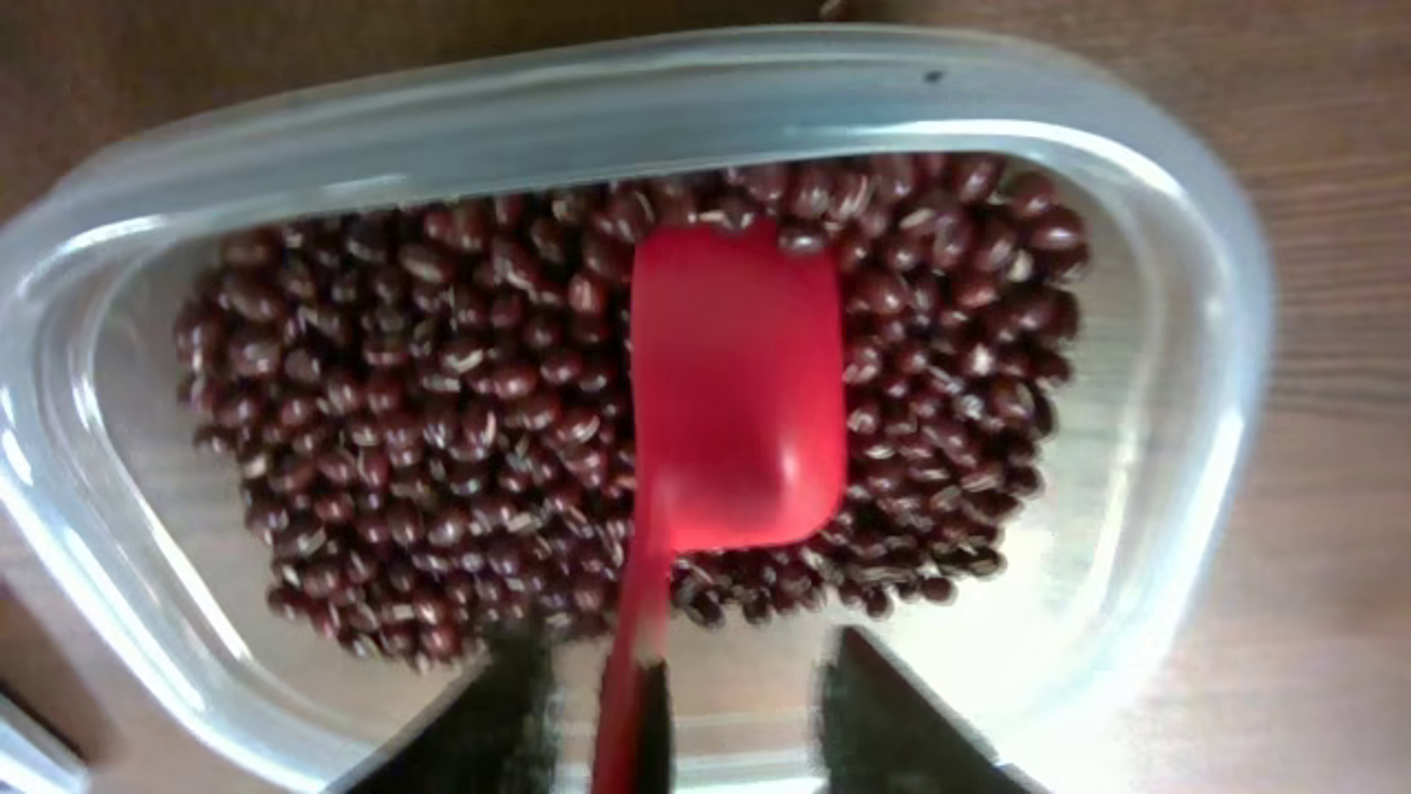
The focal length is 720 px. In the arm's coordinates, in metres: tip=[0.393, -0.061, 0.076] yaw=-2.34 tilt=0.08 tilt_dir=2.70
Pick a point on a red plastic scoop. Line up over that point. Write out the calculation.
Red plastic scoop: pixel (737, 329)
Spot straight below the gripper: (691, 369)
Offset right in the image ≈ 0.006 m
Offset up in the image ≈ 0.037 m
Image right, in the arm's axes = (cos(yaw), sin(yaw)) = (cos(-2.34), sin(-2.34)) = (-0.696, -0.718)
Image up, in the arm's axes = (-sin(yaw), cos(yaw)) = (0.718, -0.696)
Move = offset right × image right + offset up × image up = 0.006 × (-0.696, -0.718) + 0.037 × (0.718, -0.696) = (0.022, -0.030) m
Goal = tip + move = (0.393, -0.061) + (0.022, -0.030) = (0.415, -0.091) m
Distance to move = √(0.022² + (-0.030)²) = 0.037 m
Lined up to begin with (within 0.02 m)? 0.037 ≥ 0.02, so no
